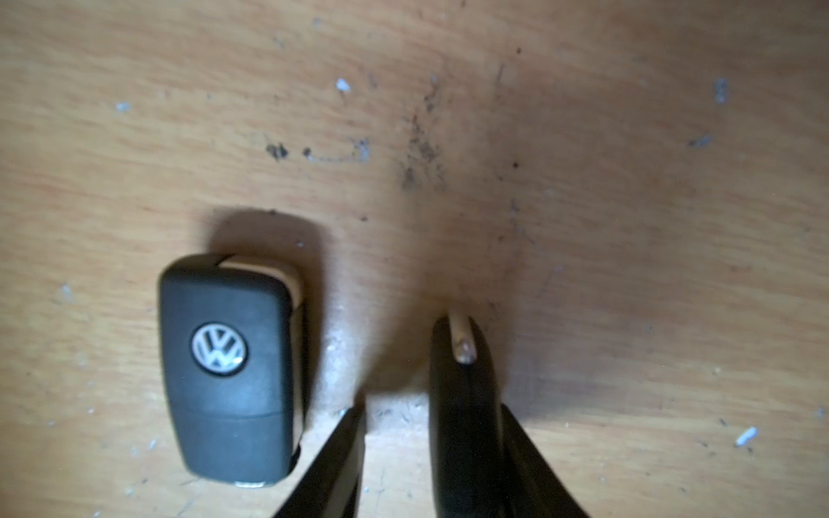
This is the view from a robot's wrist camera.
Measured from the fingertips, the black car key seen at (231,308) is 7 cm away.
